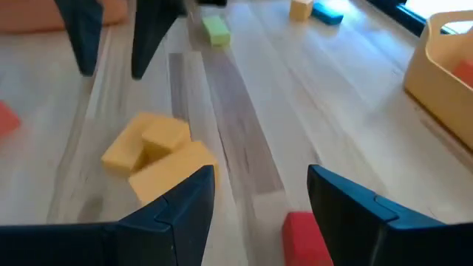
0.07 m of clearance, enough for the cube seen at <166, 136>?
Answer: yep
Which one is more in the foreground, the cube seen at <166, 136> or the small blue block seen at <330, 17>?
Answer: That would be the cube.
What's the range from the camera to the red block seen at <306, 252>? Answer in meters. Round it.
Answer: Its depth is about 0.14 m.
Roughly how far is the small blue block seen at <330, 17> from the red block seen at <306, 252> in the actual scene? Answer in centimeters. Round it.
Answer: Somewhere around 39 cm.
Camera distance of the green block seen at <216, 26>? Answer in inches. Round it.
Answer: It's 14 in away.
